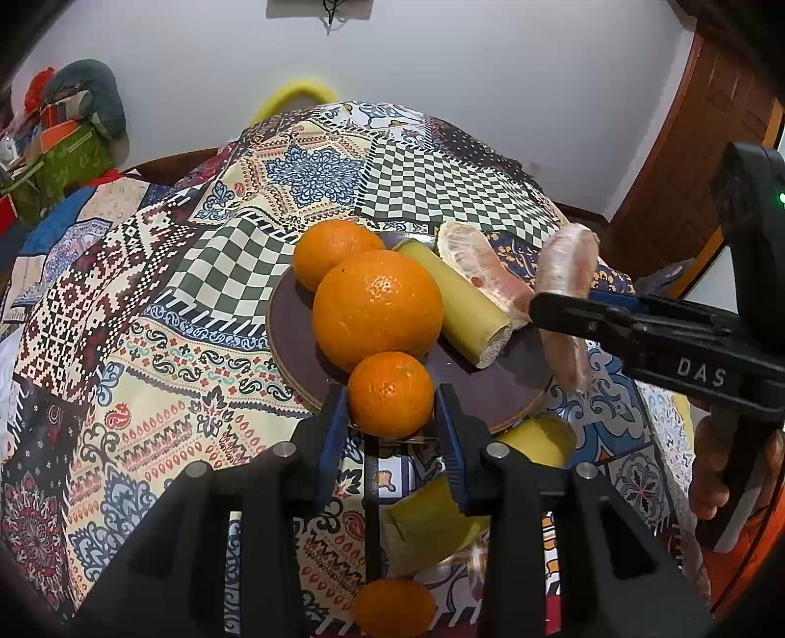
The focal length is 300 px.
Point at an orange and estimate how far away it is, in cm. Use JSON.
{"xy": [377, 302], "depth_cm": 13.3}
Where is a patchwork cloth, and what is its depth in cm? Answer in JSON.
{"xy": [145, 368], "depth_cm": 12.6}
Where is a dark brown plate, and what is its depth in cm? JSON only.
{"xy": [503, 393], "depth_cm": 16.1}
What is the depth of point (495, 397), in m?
0.16
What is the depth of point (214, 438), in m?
0.13
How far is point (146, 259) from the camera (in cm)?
17.9
